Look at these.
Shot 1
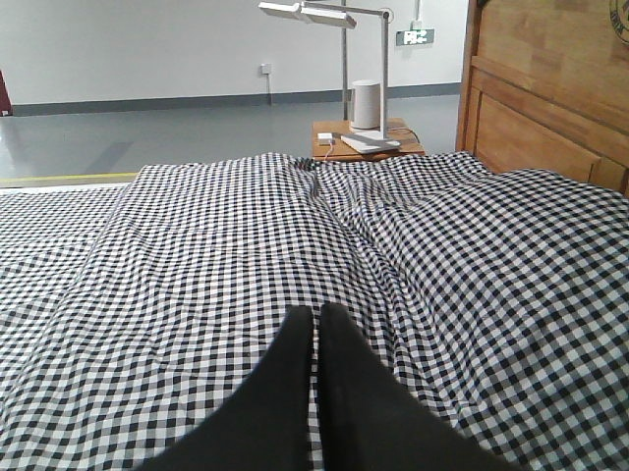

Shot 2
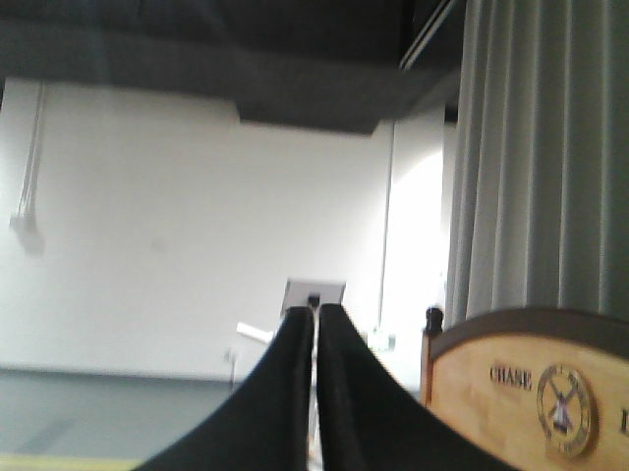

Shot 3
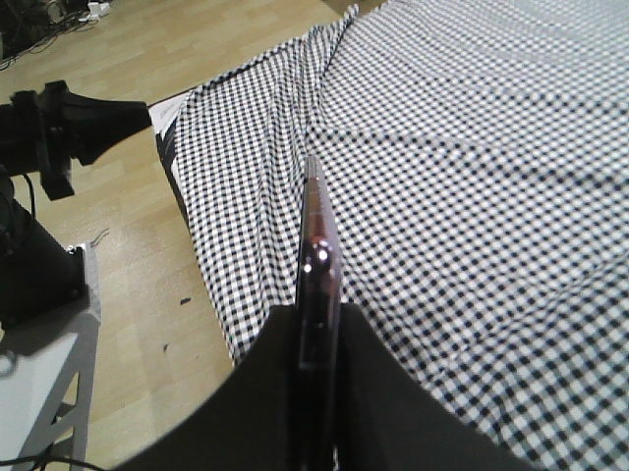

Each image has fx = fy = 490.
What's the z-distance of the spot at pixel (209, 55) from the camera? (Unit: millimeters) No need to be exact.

2589 mm

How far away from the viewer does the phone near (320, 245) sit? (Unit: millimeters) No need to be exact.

112 mm

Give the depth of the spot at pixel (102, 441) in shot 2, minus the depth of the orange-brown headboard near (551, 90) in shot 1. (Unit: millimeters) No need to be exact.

2369 mm

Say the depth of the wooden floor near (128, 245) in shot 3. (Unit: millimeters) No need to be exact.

1737 mm

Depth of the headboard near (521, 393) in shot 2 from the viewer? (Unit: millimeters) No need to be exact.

1044 mm

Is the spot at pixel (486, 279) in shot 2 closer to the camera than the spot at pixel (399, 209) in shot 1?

no

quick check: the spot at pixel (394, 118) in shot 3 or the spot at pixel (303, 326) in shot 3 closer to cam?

the spot at pixel (303, 326) in shot 3

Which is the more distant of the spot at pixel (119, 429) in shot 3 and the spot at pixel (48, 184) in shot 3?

the spot at pixel (119, 429) in shot 3

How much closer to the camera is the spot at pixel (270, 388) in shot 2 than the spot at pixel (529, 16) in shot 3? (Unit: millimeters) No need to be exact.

1186 mm

